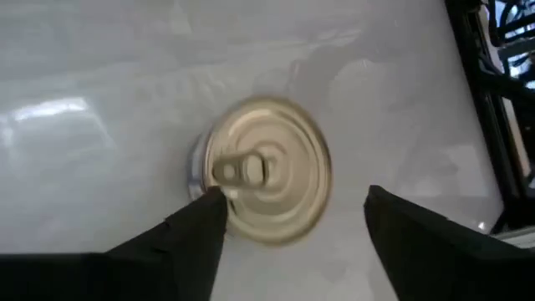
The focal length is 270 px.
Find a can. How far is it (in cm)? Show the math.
Location: (259, 155)
Endpoints: (213, 124), (320, 216)
Size in the image = sqrt((320 - 213)^2 + (216 - 124)^2) = 141 px
Physical size ≈ 8.4 cm
Depth = focal length * physical size / size in the image = 270 * 8.4 / 141 = 16.1 cm
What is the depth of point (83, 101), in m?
0.145
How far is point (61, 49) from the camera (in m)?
0.142
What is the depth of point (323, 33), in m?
0.256
